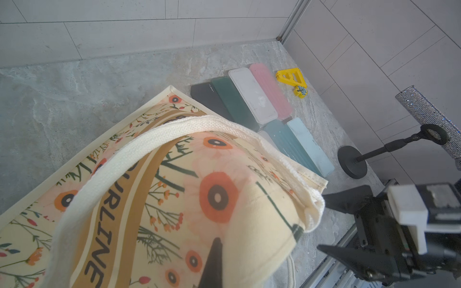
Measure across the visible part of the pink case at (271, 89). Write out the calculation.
Actual size ≈ 22.0 cm
Opposite edges: (256, 63), (287, 117)
Size in the image = sqrt((287 - 256)^2 + (117 - 63)^2) = 62 px
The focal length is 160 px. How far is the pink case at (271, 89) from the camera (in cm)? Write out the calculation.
Depth = focal length * actual size / size in the image = 160 * 22.0 / 62 = 56.8 cm
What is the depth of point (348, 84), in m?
0.663
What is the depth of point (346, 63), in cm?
64.9
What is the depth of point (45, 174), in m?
0.299
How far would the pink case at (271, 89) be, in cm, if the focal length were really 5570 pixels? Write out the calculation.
Depth = focal length * actual size / size in the image = 5570 * 22.0 / 62 = 1976.5 cm
